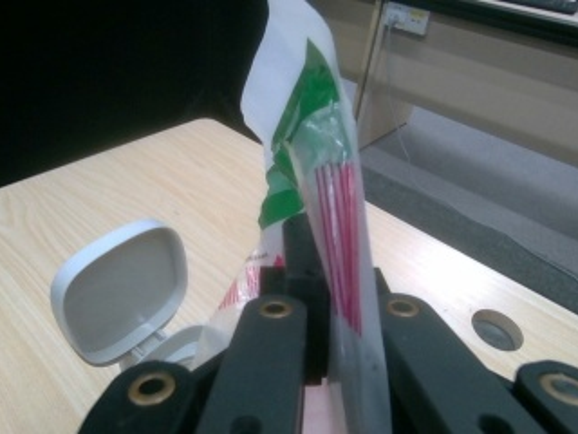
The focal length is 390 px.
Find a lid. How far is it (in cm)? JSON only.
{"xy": [116, 293], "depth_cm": 21.1}
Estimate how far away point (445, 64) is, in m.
1.508
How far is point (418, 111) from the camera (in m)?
2.419
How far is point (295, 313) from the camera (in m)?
0.071
